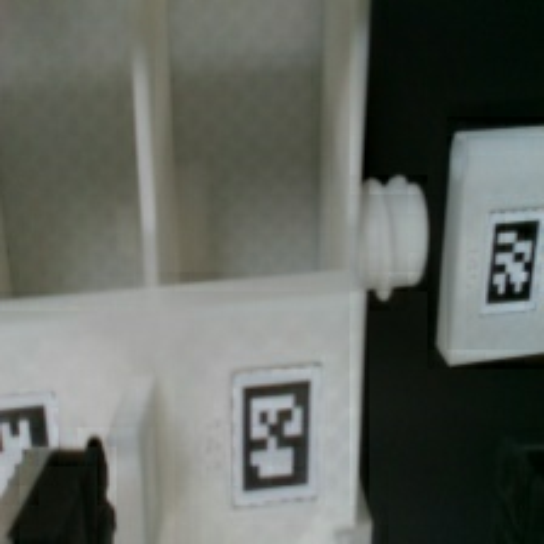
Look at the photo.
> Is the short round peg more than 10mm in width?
Yes
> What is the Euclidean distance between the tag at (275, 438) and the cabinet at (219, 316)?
30mm
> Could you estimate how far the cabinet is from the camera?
119mm
